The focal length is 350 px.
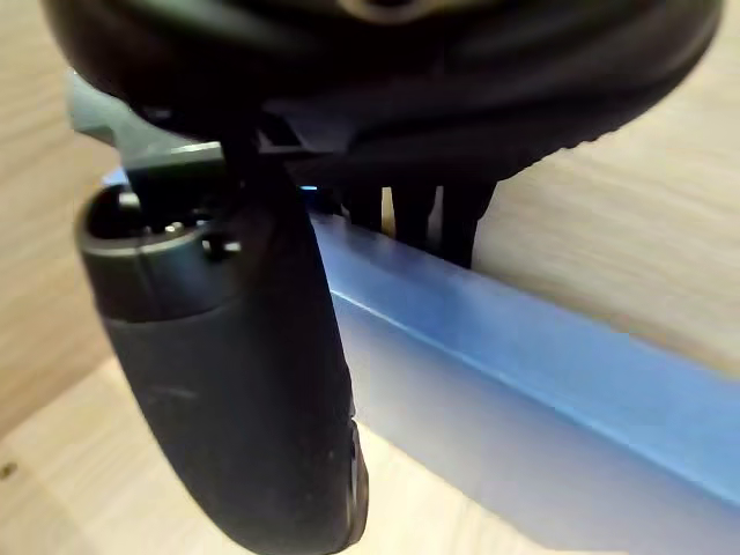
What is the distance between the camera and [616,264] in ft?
0.50

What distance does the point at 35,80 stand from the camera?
0.19 metres

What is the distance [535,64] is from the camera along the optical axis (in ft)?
0.14

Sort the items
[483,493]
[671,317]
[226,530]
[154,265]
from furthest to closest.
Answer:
[483,493] → [671,317] → [226,530] → [154,265]

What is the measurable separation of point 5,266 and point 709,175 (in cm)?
37.6

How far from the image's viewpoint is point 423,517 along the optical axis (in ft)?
0.79

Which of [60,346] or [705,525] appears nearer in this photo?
[705,525]

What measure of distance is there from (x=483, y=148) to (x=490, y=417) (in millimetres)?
98

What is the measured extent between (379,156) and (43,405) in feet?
1.30

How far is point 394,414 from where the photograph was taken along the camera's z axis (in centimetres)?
21.6

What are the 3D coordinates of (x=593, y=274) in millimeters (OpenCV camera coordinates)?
(102, -4, 163)

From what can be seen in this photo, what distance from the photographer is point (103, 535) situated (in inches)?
9.96

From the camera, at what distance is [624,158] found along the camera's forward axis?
12.8 cm

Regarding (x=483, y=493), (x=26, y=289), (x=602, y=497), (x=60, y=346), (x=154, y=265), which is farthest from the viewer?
(x=60, y=346)

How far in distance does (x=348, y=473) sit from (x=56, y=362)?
1.117ft

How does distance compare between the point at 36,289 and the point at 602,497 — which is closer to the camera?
the point at 602,497

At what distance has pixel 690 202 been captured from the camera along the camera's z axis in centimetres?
12.5

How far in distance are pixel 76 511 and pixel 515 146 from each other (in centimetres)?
38.3

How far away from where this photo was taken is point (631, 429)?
8.5 centimetres

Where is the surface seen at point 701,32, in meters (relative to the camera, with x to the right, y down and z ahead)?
(0.041, -0.032, 0.042)

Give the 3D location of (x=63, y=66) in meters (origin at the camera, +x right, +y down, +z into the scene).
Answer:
(-0.187, -0.129, 0.202)

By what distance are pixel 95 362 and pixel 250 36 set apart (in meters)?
0.39

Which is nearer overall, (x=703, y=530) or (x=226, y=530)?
(x=226, y=530)
